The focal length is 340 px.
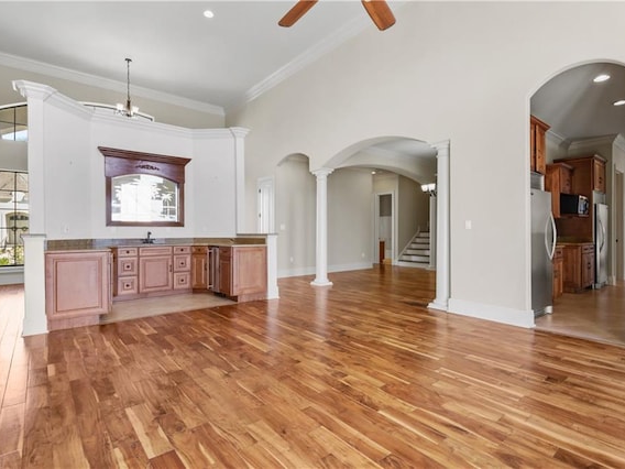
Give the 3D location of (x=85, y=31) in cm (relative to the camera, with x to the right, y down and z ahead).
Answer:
(-375, -335, 557)

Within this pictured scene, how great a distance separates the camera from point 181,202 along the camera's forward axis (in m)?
6.19

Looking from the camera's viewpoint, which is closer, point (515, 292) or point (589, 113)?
point (515, 292)

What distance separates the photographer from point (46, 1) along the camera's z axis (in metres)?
4.86

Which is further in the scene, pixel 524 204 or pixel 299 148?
pixel 299 148

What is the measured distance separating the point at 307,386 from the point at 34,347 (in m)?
2.64

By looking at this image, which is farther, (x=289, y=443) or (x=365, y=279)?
(x=365, y=279)

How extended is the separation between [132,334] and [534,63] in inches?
201

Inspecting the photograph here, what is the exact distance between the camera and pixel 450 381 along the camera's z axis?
2.39m

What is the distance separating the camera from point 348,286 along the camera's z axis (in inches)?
253

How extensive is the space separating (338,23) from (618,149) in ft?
21.6

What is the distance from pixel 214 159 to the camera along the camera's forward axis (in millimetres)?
6222

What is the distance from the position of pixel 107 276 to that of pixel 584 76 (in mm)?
6508

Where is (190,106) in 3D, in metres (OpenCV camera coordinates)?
(-3.13, -3.29, 8.72)

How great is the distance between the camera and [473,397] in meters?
2.16

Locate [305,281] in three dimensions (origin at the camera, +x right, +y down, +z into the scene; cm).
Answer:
(-15, 99, 723)

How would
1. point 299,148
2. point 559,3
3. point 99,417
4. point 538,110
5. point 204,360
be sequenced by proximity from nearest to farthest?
point 99,417
point 204,360
point 559,3
point 538,110
point 299,148

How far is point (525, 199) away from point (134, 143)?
19.3ft

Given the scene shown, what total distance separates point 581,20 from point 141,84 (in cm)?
790

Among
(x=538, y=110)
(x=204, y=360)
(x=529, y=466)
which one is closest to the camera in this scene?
(x=529, y=466)

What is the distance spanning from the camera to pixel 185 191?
6.23 meters

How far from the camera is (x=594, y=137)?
6902 millimetres

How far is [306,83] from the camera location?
6.57 metres
